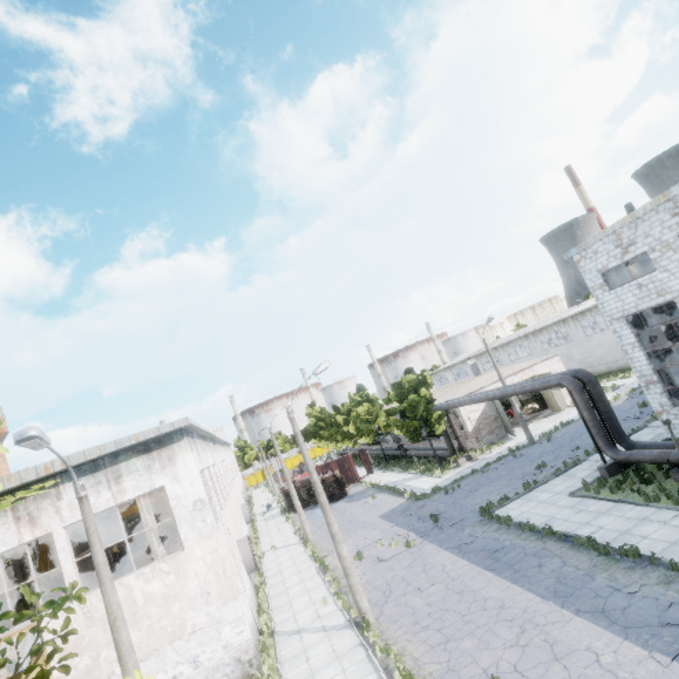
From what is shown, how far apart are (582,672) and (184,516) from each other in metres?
13.9

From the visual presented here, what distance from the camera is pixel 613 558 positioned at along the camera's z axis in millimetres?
15062

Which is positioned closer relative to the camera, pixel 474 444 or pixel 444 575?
pixel 444 575

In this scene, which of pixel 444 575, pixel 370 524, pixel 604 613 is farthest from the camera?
pixel 370 524

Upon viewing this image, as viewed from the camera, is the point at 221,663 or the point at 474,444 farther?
the point at 474,444

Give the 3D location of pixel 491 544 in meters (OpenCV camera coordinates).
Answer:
(6.85, 9.24, 20.05)

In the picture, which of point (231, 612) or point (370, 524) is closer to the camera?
point (231, 612)

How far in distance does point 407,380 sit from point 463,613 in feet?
79.0

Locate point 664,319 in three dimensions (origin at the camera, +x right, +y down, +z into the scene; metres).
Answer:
(18.37, -1.11, 24.56)

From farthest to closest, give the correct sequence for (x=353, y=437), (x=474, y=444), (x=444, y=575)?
(x=353, y=437), (x=474, y=444), (x=444, y=575)

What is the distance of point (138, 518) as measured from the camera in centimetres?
7371

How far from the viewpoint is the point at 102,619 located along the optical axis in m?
16.6

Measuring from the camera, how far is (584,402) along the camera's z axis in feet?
71.5

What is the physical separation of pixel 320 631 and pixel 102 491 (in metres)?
10.6

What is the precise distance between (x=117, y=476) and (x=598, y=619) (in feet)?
55.8

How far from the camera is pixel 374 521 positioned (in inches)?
1245

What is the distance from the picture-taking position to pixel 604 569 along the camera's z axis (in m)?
14.7

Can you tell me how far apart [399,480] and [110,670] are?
28978 millimetres

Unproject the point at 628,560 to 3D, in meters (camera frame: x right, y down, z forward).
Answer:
(9.54, 7.26, 14.63)

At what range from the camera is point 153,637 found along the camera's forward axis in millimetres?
16730

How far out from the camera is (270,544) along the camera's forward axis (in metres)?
37.8

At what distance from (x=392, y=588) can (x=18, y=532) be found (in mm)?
15068

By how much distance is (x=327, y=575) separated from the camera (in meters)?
24.3
